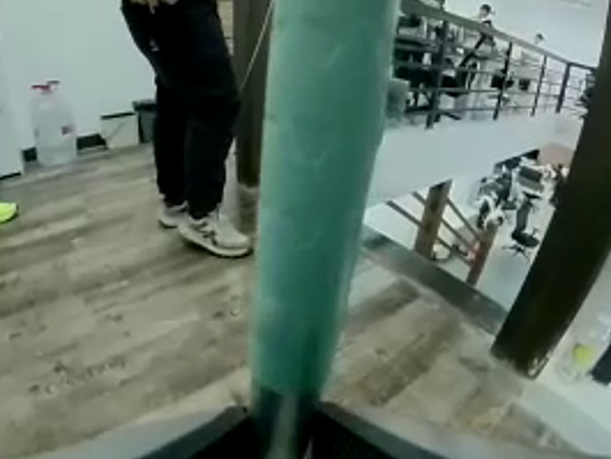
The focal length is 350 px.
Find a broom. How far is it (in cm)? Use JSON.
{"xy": [317, 118], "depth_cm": 6.5}
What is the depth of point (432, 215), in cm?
305.0
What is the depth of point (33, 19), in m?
1.80
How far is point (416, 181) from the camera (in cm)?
258.9
